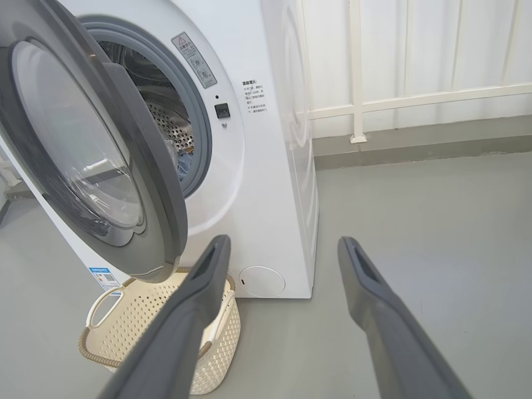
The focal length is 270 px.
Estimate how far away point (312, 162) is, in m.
0.752
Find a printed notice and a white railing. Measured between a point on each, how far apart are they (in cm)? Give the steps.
Printed notice: pixel (255, 98), depth ≈ 39.8 cm
White railing: pixel (363, 106), depth ≈ 112.1 cm
Offset in the image plane ≈ 46.0 cm
Depth offset = 112.1 - 39.8 = 72.3 cm
Straight-line distance = sqrt(offset in the image plane^2 + depth offset^2) = sqrt(46.0^2 + 72.3^2) = 85.7 cm
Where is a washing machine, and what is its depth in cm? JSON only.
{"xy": [124, 100], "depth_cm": 24.2}
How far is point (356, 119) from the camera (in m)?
1.157
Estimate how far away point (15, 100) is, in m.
0.449
